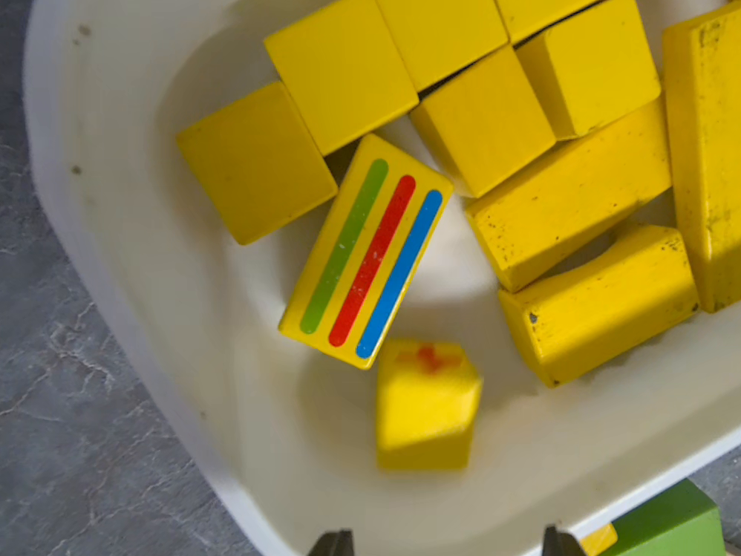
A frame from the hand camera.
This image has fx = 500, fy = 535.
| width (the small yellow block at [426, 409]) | 3.1 cm. |
